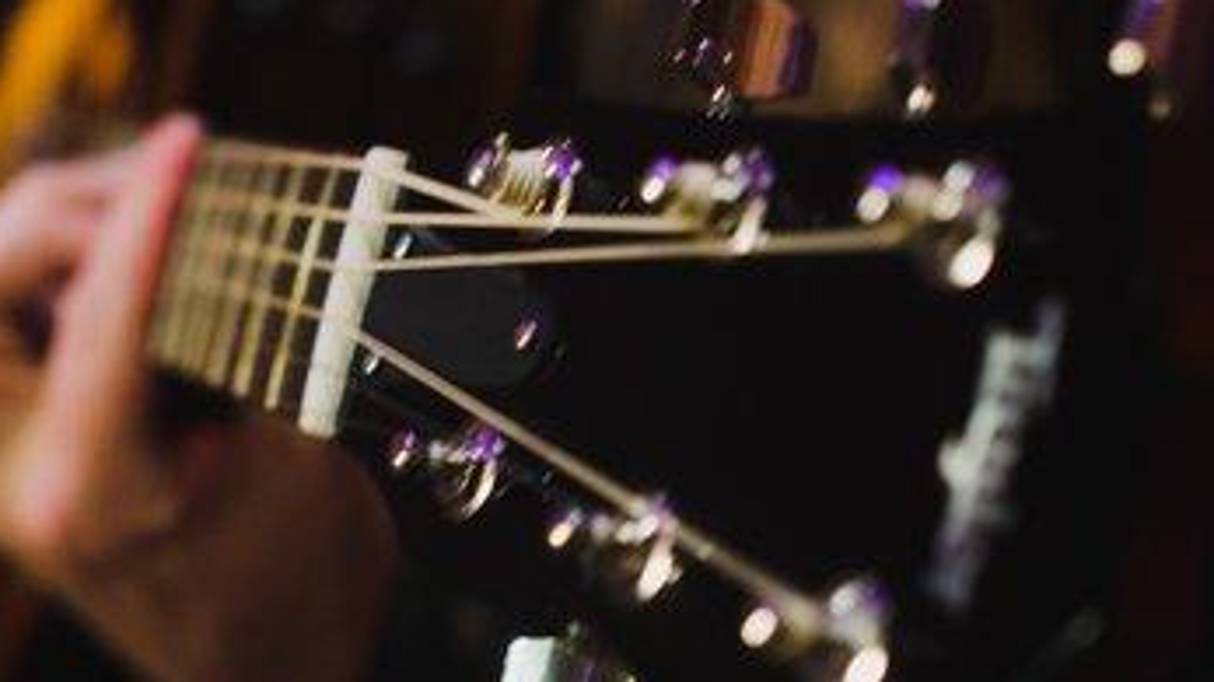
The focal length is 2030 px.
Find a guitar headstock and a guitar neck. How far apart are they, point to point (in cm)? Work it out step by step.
Guitar headstock: at (774, 421), depth ~ 30.5 cm
Guitar neck: at (274, 274), depth ~ 33.9 cm
Gap in the image plane ~ 8.3 cm
Depth gap = 33.9 - 30.5 = 3.4 cm
Total distance = sqrt(gap in the image plane**2 + depth gap**2) = sqrt(8.3**2 + 3.4**2) = 9.0 cm
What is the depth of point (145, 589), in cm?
43.3
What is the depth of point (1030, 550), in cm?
28.2
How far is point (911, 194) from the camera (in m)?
0.257
